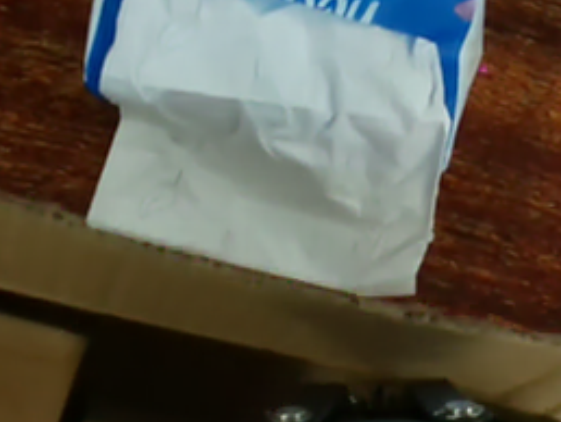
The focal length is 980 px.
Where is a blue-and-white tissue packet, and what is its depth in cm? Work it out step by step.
Position in the image: (290, 22)
Opposite edges: (91, 25), (456, 125)
Apparent size = sqrt((456 - 91)^2 + (125 - 25)^2) = 378 px
Actual size ≈ 14.0 cm
Distance = focal length * actual size / apparent size = 980 * 14.0 / 378 = 36.3 cm
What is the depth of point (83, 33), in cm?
39.9
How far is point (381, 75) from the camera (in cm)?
37.4
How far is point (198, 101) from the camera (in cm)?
36.2
